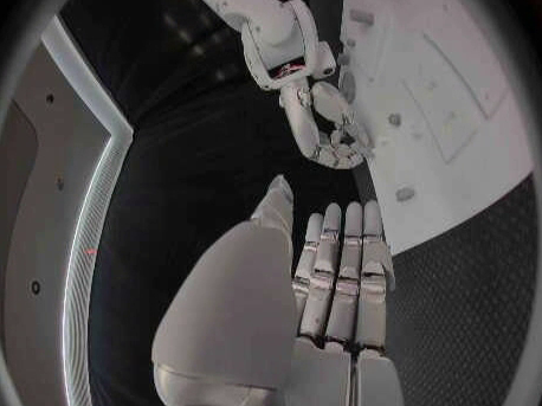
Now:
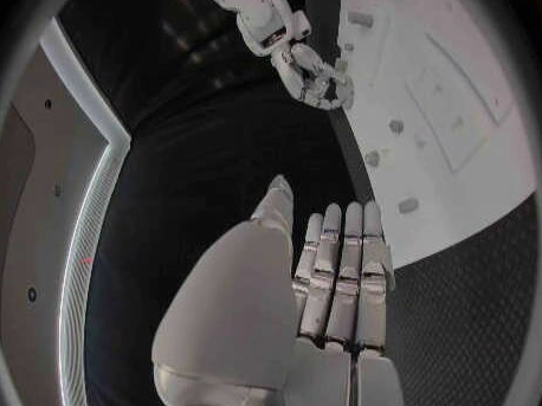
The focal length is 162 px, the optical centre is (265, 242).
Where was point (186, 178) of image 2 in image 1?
[189, 170]
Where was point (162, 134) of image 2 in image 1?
[164, 127]
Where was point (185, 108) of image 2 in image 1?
[187, 101]
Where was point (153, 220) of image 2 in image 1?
[156, 212]
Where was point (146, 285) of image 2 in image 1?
[149, 276]
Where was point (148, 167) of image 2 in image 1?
[150, 160]
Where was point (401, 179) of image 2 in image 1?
[399, 169]
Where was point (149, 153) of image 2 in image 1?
[151, 145]
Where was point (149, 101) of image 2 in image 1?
[151, 94]
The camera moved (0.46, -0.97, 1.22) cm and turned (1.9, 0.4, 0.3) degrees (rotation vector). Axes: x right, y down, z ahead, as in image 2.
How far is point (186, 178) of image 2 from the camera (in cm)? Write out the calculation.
In image 1: (189, 170)
Lens distortion: too large to triangulate
Depth ≈ 86.9 cm
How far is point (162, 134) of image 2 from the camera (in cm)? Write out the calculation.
In image 1: (164, 127)
Lens distortion: too large to triangulate
Depth ≈ 111.7 cm
